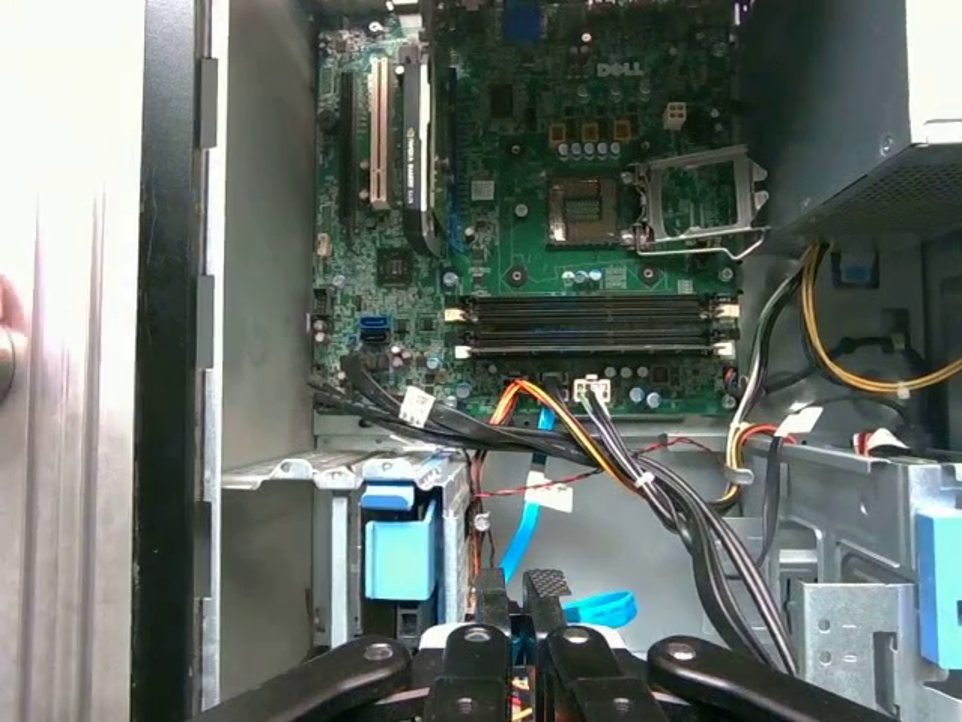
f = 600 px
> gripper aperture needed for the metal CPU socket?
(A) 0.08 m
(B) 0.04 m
B
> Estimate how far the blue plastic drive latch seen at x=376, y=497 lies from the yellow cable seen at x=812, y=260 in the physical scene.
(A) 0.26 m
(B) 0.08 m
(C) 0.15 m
A
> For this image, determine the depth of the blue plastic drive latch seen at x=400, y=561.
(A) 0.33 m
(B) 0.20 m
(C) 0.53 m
B
